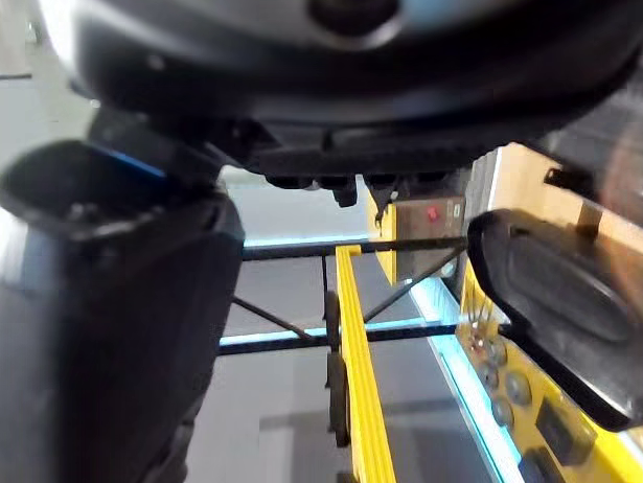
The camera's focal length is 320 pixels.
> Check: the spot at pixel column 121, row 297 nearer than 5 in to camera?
yes
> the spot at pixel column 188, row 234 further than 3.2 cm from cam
yes
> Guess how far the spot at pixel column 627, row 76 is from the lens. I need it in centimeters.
4.8
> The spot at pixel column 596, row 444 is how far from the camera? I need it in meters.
0.593
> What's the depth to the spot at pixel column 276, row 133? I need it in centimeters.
6.1
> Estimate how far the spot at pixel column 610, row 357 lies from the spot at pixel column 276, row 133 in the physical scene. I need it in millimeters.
306
